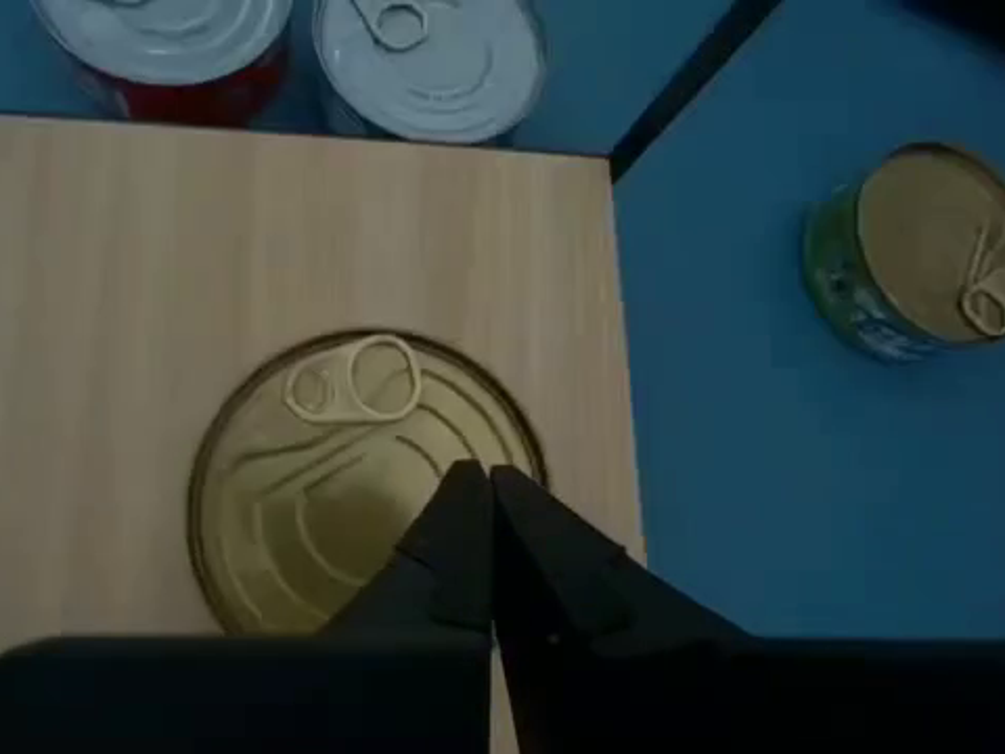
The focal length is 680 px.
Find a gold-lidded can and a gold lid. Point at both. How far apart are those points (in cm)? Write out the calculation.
Gold-lidded can: pixel (924, 250), depth ≈ 26.9 cm
Gold lid: pixel (338, 436), depth ≈ 17.0 cm
Offset across the image ≈ 23.1 cm
Depth offset = 26.9 - 17.0 = 9.9 cm
Straight-line distance = √(offset across the image² + depth offset²) = √(23.1² + 9.9²) = 25.1 cm
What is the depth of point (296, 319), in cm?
20.5
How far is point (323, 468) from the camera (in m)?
0.167
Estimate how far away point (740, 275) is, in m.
0.287
